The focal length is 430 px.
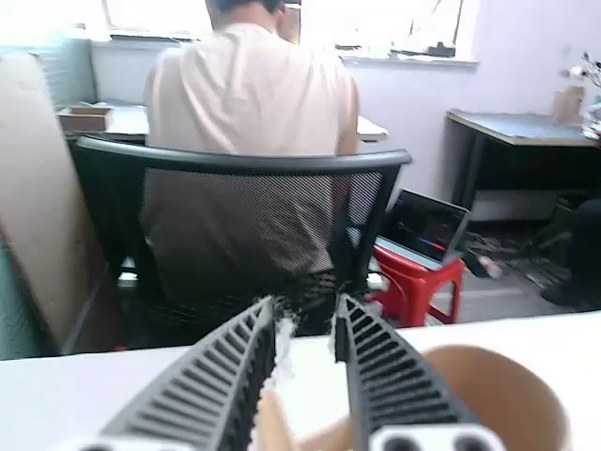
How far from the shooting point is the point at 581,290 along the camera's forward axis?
1.796 meters

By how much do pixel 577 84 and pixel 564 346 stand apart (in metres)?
2.447

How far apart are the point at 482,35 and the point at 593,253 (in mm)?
1221

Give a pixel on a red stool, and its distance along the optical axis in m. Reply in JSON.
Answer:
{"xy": [418, 283], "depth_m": 1.224}

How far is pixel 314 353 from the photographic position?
1.553 feet

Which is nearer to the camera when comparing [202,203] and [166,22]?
[202,203]

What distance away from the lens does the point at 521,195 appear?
2.388m

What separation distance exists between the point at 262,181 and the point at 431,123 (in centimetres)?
192.0

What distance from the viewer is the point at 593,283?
1762 millimetres

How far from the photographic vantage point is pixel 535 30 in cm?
224.7

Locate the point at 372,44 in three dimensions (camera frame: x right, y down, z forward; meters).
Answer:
(0.432, -0.927, 2.266)

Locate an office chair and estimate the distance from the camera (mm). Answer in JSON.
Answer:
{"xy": [236, 236], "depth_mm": 755}

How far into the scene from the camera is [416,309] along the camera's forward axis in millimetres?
1252

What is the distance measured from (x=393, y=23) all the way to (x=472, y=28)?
0.400 m

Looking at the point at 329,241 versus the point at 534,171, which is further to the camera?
the point at 534,171

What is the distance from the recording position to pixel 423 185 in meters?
2.519

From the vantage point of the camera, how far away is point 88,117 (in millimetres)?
1467

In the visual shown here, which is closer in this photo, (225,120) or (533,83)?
(225,120)

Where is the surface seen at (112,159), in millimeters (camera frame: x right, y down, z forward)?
(-270, -92, 649)
